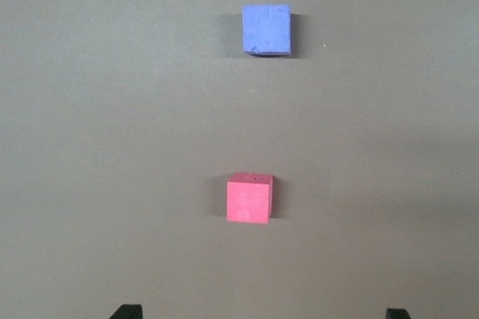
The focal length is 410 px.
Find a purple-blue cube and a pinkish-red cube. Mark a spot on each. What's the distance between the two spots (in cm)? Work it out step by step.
Purple-blue cube: at (267, 36), depth ~ 53.4 cm
Pinkish-red cube: at (248, 190), depth ~ 57.8 cm
Offset in the image plane ~ 20.4 cm
Depth offset = 57.8 - 53.4 = 4.4 cm
Distance = sqrt(offset in the image plane**2 + depth offset**2) = sqrt(20.4**2 + 4.4**2) = 20.9 cm
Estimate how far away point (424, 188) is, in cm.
63.0
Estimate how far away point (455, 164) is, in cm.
62.1
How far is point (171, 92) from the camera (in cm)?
61.2
